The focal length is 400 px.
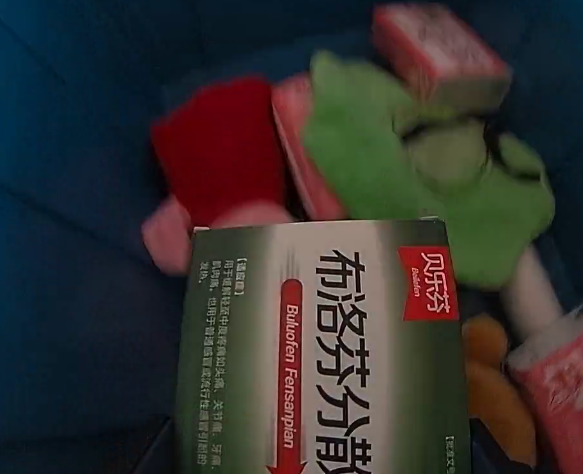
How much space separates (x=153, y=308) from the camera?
256mm

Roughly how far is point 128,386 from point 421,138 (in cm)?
23.0

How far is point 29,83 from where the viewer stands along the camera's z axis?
19.1 cm

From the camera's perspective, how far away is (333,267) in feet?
0.371

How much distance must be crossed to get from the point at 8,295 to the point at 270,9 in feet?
1.154

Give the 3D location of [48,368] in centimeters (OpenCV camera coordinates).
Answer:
(-10.6, 5.1, 14.0)

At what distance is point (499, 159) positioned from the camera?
23.1 centimetres

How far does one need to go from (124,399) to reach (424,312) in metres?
0.162

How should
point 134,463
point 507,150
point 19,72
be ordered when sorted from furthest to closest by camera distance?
point 507,150 > point 19,72 > point 134,463

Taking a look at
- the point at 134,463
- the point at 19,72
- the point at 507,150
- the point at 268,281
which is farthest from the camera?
the point at 507,150

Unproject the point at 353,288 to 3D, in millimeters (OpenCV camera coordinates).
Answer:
(17, 14, 110)

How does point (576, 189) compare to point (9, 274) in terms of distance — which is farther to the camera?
point (576, 189)

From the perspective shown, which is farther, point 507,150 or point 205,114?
point 205,114

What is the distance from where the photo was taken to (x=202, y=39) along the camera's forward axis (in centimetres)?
36.8

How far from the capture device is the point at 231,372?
0.102 metres

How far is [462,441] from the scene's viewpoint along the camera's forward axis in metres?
0.085

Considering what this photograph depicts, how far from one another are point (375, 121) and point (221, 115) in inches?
4.40

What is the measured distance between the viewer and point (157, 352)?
23.5cm

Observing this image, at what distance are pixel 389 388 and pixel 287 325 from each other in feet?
0.107

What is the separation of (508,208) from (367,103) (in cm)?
11.1

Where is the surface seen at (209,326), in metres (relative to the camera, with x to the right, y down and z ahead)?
(-0.024, 0.025, 0.109)

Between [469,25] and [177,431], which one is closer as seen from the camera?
[177,431]

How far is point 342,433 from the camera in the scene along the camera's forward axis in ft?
0.300
